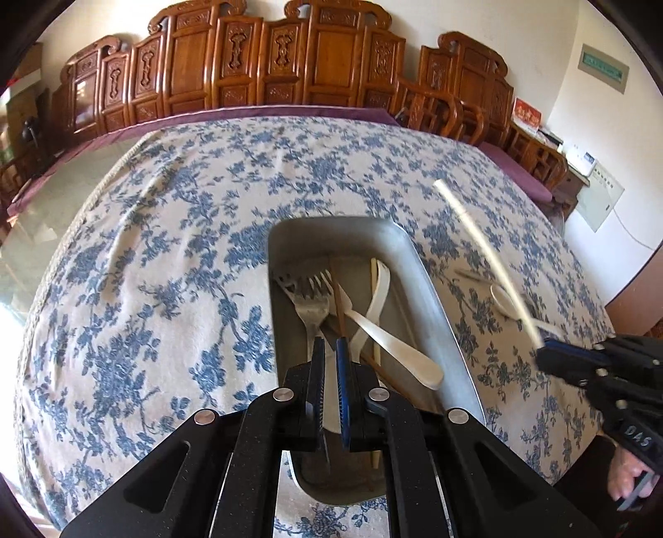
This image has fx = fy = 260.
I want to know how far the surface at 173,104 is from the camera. 33.3 inches
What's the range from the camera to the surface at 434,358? 7.3 inches
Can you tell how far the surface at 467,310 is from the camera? 9.7 inches
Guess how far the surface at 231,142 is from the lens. 16.3 inches
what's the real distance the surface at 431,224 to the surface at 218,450 13.5 inches
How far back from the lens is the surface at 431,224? 12.9 inches
